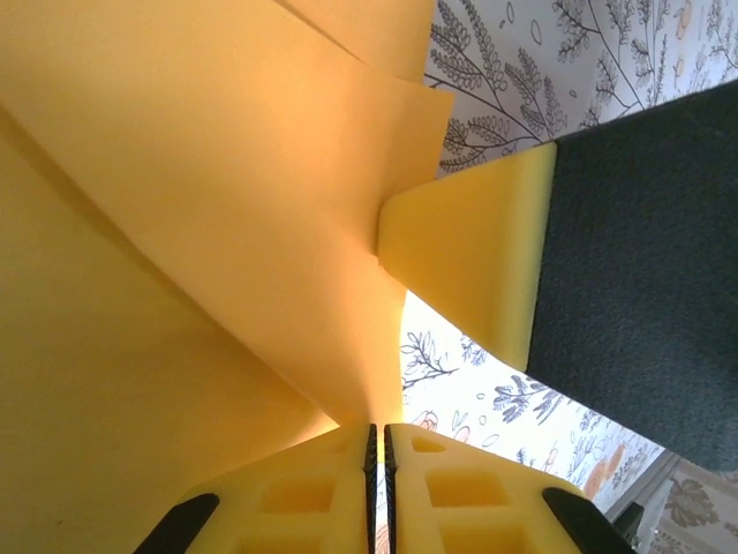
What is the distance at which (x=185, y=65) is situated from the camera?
0.062 meters

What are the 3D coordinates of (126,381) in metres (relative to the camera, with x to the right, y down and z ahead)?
(-0.038, 0.016, 0.069)

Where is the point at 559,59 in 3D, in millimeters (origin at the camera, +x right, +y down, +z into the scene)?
(53, -62, 126)

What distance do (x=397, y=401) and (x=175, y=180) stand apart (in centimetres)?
7.9

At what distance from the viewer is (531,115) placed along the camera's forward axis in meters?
0.124

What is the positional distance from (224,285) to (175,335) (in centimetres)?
1.1

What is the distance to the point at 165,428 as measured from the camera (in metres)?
0.075

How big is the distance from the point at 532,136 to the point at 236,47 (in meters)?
0.089

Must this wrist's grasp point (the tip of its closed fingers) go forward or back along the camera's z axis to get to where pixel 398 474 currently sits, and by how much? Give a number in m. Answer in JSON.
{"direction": "back", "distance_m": 0.026}

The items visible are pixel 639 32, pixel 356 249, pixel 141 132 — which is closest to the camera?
pixel 141 132

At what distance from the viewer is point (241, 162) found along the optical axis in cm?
7.1

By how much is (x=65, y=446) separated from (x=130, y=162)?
0.139 feet

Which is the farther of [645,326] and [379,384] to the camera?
[379,384]

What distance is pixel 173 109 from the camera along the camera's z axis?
62mm

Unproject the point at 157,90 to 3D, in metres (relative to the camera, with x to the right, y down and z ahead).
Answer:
(-0.029, -0.025, 0.060)

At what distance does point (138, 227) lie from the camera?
64 millimetres

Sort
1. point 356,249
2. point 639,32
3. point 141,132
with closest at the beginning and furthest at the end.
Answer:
point 141,132 < point 356,249 < point 639,32

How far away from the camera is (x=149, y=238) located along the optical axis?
65mm

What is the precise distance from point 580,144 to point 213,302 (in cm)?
6.1

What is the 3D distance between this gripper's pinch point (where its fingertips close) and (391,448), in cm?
1.7

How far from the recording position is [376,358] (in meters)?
0.107

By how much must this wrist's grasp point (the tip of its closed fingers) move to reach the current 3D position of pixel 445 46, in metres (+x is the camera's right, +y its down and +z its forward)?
(0.014, -0.083, 0.001)

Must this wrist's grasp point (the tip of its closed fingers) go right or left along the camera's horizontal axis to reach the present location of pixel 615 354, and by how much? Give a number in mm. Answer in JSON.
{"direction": "right", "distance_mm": 34}

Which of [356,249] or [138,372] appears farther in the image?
[356,249]

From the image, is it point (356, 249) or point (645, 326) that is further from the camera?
point (356, 249)

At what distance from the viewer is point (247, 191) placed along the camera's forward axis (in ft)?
0.239

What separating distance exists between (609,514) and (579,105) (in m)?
0.365
